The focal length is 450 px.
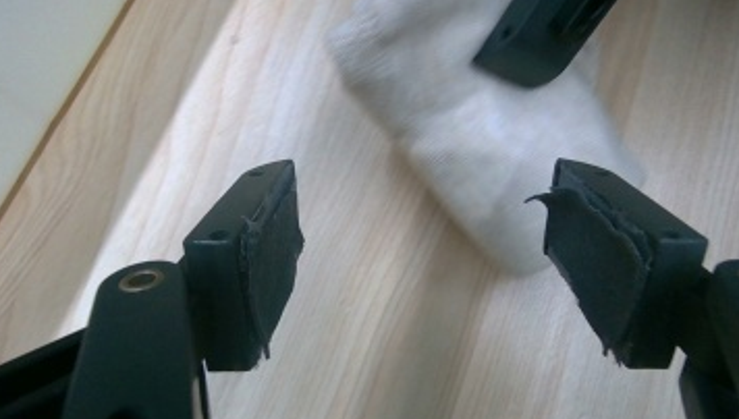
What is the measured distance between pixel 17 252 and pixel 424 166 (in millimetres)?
146

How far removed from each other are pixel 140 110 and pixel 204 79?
2.7 cm

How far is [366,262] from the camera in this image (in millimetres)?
151

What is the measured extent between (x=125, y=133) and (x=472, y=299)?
0.14 meters

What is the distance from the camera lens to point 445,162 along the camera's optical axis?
0.12 meters

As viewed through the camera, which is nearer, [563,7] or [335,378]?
[563,7]

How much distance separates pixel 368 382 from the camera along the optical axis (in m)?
0.14

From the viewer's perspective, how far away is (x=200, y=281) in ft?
0.24

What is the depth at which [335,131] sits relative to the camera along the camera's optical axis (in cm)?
16.5

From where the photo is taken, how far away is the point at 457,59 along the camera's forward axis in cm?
11.3

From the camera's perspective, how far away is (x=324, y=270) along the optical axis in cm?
15.1

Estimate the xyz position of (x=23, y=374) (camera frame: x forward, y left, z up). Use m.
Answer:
(0.065, 0.047, -0.023)

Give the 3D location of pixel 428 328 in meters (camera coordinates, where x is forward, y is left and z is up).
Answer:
(0.143, -0.019, -0.038)

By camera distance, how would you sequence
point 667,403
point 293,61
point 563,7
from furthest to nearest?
point 293,61 → point 667,403 → point 563,7

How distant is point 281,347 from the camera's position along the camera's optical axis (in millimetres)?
146

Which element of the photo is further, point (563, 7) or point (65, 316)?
point (65, 316)

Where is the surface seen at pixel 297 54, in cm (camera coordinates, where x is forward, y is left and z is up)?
(17.6, 2.8, 6.0)

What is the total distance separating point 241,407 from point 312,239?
5.6 centimetres

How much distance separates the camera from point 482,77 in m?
0.12

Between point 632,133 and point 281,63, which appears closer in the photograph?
point 632,133

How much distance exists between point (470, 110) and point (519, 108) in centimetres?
1.4

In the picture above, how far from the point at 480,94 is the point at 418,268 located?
2.39 inches

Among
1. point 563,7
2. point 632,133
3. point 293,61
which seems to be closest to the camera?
point 563,7
